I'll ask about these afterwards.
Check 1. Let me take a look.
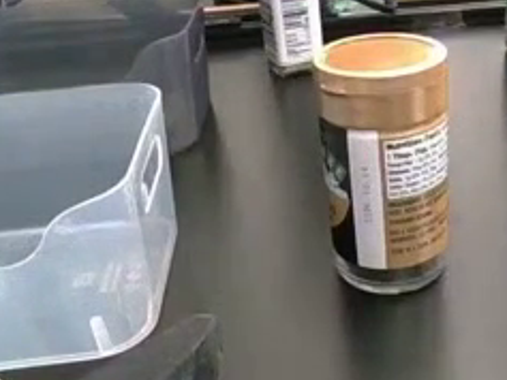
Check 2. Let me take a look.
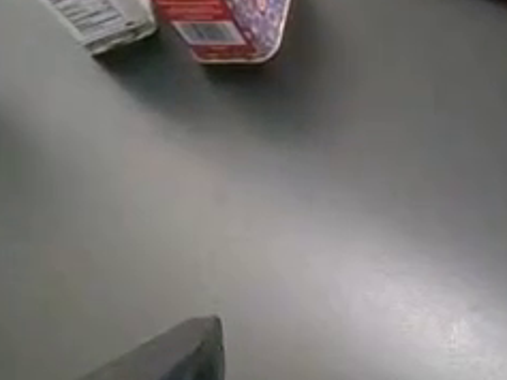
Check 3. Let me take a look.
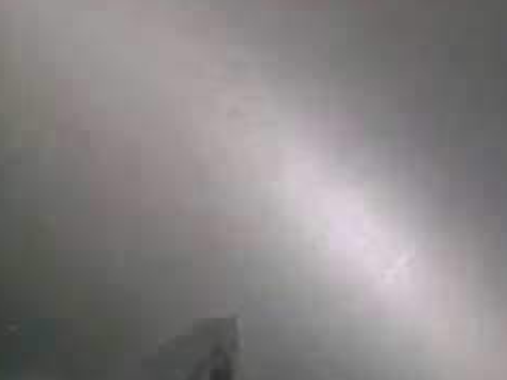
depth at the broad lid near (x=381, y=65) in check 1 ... 11in
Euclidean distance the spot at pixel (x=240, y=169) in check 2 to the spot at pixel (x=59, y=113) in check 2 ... 4in
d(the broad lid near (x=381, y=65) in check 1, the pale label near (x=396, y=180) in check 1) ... 2in
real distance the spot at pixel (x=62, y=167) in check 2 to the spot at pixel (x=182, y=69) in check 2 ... 3in
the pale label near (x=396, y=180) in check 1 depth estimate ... 12in
